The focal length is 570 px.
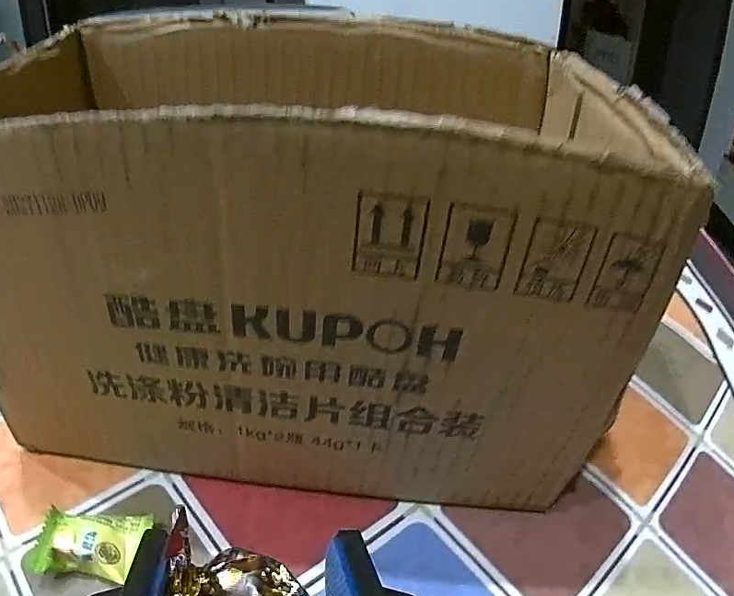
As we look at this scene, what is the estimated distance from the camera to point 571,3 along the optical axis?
303.0 cm

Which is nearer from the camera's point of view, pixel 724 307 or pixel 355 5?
pixel 724 307

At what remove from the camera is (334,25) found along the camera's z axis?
23.7cm

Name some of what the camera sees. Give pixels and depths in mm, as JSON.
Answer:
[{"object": "open cardboard box", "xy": [298, 313], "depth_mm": 153}]

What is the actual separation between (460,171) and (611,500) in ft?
0.572

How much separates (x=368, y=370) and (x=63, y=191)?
0.325ft

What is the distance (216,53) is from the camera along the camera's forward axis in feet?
0.795

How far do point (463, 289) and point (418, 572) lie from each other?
11.0cm

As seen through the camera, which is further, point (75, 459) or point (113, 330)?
point (75, 459)

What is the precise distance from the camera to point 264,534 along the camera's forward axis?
195 mm

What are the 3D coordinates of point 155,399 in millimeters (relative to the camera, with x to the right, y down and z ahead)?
(-71, 33, 179)

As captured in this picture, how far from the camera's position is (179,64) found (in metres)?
0.244

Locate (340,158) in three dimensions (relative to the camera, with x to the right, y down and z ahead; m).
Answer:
(-0.005, -0.031, 0.125)

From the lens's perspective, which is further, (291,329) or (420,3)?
(420,3)

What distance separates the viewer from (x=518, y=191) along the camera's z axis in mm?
128

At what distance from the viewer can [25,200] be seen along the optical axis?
131mm

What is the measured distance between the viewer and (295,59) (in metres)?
0.245

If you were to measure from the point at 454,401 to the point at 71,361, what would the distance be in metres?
0.125
